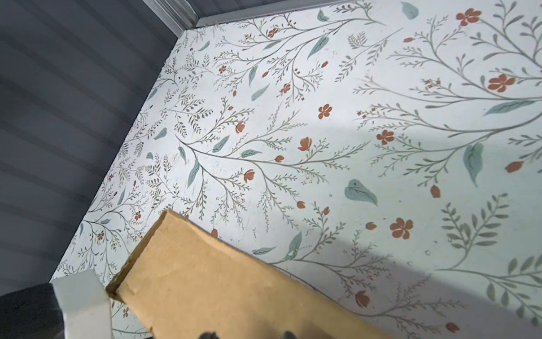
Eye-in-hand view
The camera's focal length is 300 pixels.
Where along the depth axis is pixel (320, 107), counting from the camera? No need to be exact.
34 cm

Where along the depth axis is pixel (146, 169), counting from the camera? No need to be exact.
48 cm

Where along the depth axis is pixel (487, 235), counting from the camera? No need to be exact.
22 cm

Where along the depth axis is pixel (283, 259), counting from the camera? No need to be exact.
29 cm

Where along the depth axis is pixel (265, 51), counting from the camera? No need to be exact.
43 cm

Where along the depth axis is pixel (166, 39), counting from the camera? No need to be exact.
63 cm

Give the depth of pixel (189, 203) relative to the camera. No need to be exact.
39 cm

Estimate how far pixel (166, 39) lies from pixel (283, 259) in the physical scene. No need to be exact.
53 cm

